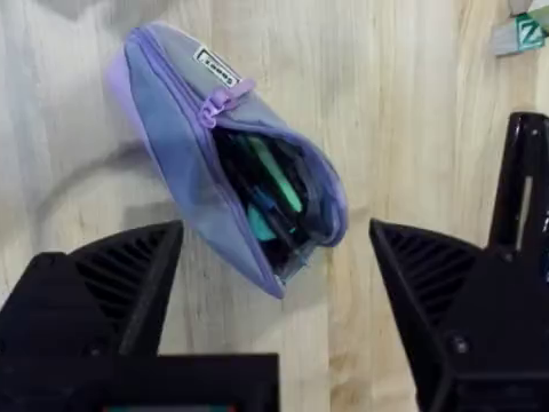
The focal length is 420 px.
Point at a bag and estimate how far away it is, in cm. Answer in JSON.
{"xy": [195, 108], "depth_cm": 26.2}
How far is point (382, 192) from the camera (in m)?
0.401
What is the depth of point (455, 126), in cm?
40.7
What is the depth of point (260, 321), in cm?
39.6
